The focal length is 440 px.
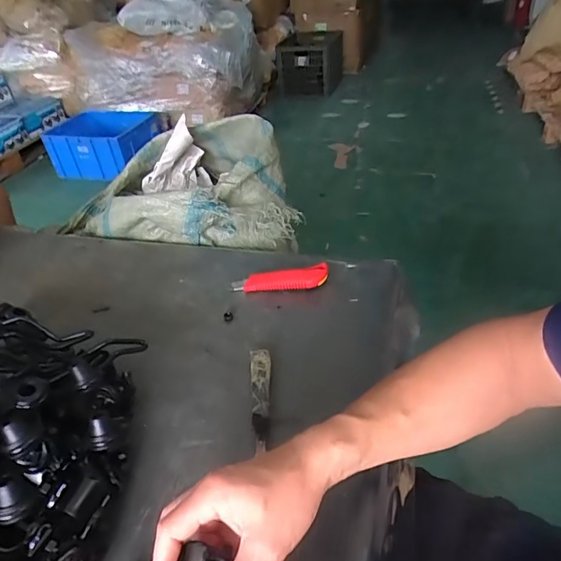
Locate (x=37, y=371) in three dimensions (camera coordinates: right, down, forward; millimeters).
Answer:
(-275, 102, 495)

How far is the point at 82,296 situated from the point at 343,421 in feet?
1.764

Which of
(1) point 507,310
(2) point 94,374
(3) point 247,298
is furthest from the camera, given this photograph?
(1) point 507,310

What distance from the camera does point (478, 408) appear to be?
36.4cm

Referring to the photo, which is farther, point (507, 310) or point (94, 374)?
point (507, 310)

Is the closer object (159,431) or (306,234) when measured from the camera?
(159,431)

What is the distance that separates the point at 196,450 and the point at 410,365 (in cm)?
25.7

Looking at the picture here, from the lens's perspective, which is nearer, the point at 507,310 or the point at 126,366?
the point at 126,366

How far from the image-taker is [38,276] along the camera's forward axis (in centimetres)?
77.7

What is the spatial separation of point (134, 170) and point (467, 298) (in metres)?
1.499

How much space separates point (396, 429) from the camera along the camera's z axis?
358mm

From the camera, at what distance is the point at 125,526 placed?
17.11 inches

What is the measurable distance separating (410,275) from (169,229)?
1.425 m

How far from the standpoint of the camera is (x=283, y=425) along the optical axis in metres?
0.497

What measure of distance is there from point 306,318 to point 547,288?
68.18 inches

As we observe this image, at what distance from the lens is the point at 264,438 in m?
0.484

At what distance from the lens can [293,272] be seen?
0.682 metres

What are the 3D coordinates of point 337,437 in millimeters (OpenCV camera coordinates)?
(44, 121, 338)

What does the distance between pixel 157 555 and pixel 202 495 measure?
0.048 meters

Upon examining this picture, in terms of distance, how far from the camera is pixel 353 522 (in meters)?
0.413

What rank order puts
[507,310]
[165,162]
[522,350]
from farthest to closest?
[507,310] → [165,162] → [522,350]

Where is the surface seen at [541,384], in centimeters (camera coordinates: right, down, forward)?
(20.8, 8.3, 35.0)

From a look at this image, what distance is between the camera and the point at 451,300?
1.933 m
